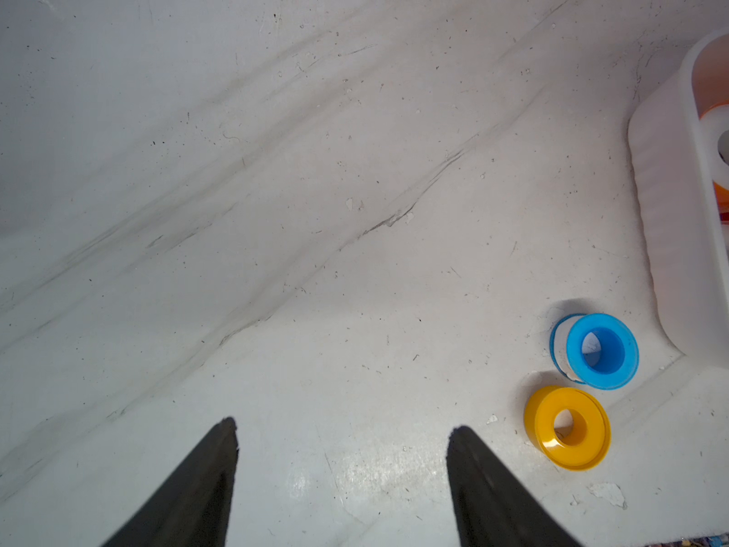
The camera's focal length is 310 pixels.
Prompt: which direction does the blue spool at 602,351 have to move sideways to be centered in the pic?
Response: left

Prompt: With fingertips that can travel 510 millimetres in a straight line, would the gripper fail to reach the yellow spool at 569,428?
Response: nope

Prompt: Would a 60 millimetres advance along the gripper axis leave the fingertips short of the level of the blue spool at 602,351?
Response: yep

